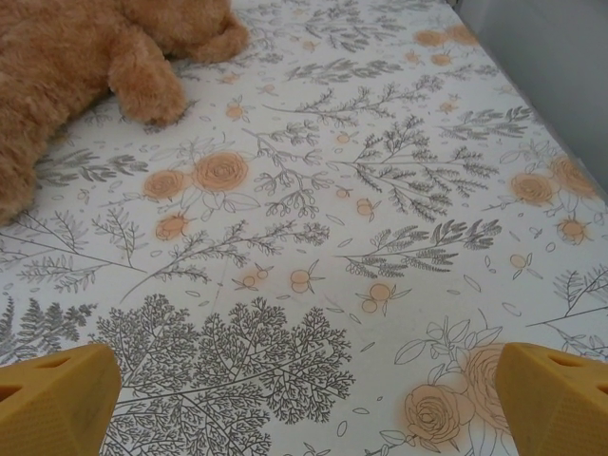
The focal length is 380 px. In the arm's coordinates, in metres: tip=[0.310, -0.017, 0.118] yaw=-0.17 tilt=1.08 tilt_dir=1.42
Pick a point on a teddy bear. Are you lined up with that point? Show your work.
Teddy bear: pixel (86, 76)
Spot straight below the gripper: (312, 426)
Error right in the picture ~ -0.170 m
Error up in the picture ~ 0.232 m
Picture right, in the arm's axes = (cos(yaw), sin(yaw)) = (cos(-0.17), sin(-0.17)) = (0.986, -0.169)
Picture up, in the arm's axes = (-sin(yaw), cos(yaw)) = (0.169, 0.986)
Move = error right * picture right + error up * picture up = -0.170 * (0.986, -0.169) + 0.232 * (0.169, 0.986) = (-0.128, 0.257) m
Goal = tip + move = (0.310, -0.017) + (-0.128, 0.257) = (0.182, 0.240) m
Distance to move = sqrt((-0.128)**2 + 0.257**2) = 0.287 m
Lined up (within 0.02 m)? 0.287 >= 0.02, so no
